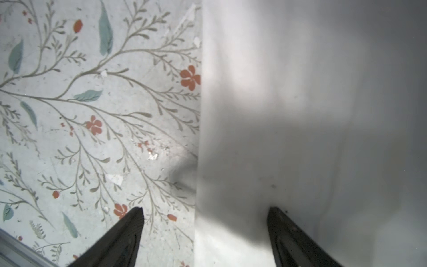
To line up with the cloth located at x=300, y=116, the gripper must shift right.
